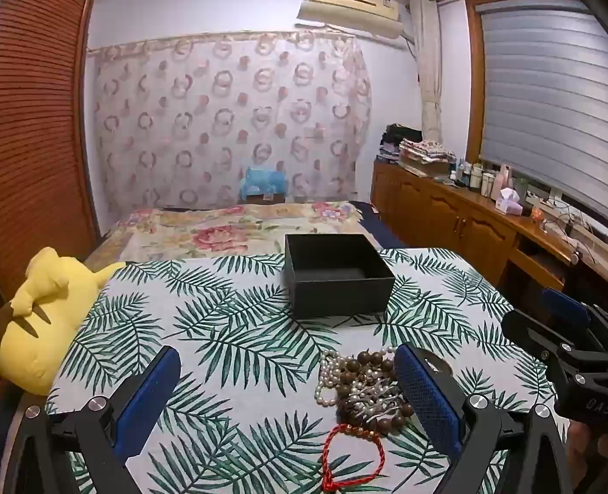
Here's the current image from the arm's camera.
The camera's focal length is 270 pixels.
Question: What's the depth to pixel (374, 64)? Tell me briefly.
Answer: In camera coordinates, pixel (374, 64) has a depth of 1875 mm.

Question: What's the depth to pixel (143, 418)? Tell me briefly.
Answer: In camera coordinates, pixel (143, 418) has a depth of 62 mm.

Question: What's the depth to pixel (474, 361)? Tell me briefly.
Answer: In camera coordinates, pixel (474, 361) has a depth of 262 mm.

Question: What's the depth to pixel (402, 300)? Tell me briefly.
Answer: In camera coordinates, pixel (402, 300) has a depth of 368 mm.

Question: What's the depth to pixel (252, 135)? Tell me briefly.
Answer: In camera coordinates, pixel (252, 135) has a depth of 1975 mm.

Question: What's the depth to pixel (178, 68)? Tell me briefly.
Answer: In camera coordinates, pixel (178, 68) has a depth of 1557 mm.

